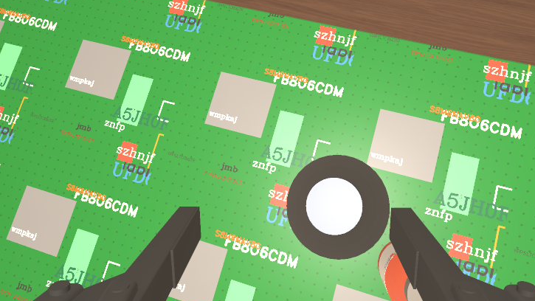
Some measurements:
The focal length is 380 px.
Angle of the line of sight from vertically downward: 15°
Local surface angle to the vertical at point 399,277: 24°
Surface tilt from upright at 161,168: 90°
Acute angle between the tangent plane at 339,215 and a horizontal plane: 0°
